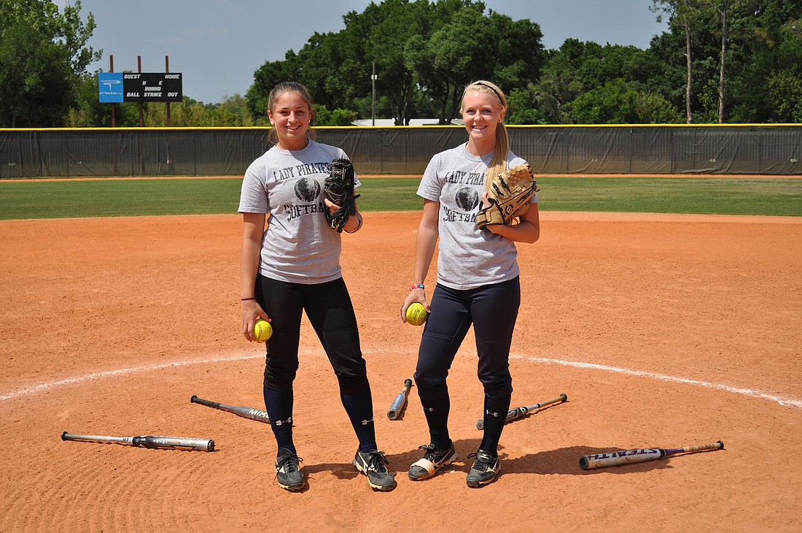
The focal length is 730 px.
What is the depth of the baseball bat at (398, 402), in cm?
486.7
